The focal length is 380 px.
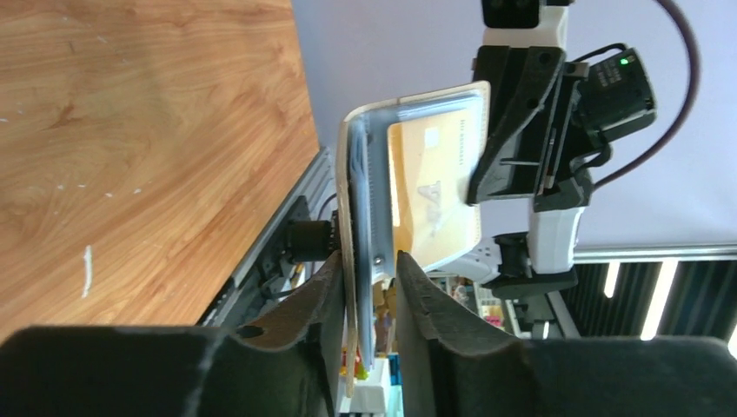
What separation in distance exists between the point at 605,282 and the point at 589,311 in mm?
477

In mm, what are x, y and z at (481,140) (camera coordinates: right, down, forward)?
(60, -40, 210)

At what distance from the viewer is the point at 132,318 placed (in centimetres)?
27.8

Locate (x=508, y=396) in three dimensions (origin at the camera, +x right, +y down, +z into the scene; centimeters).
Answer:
(1.5, 2.0, 4.1)

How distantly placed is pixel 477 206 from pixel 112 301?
258mm

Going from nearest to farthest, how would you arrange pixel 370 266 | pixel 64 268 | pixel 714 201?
pixel 370 266
pixel 64 268
pixel 714 201

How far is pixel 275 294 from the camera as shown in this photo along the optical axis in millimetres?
511

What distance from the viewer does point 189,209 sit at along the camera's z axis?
0.351 meters

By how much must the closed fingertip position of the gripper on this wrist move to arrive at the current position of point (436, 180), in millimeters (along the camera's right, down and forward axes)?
(33, -34, 45)

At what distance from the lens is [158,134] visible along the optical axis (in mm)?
314

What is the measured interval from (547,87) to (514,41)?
55 millimetres

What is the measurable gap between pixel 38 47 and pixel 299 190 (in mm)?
436

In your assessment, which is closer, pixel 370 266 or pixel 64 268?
pixel 370 266

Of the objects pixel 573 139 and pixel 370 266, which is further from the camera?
pixel 573 139

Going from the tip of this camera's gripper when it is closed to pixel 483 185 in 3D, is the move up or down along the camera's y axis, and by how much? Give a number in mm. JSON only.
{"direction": "up", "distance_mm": 33}

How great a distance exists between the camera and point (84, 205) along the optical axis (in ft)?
0.800

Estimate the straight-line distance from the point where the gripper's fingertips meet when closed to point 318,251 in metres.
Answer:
0.412

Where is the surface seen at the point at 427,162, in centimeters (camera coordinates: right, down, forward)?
(2.5, -2.4, 18.5)

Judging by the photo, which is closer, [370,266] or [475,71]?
[370,266]

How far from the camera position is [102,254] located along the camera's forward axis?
0.256 meters

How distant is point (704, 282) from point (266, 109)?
3.362m

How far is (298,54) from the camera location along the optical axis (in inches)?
26.48

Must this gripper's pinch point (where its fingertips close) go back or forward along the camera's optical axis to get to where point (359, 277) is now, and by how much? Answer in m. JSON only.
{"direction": "back", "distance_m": 0.019}

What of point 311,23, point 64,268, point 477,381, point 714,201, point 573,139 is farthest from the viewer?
point 714,201

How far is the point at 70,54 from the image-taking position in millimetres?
239

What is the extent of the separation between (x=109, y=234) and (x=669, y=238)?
101.5 cm

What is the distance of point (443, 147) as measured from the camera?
189 millimetres
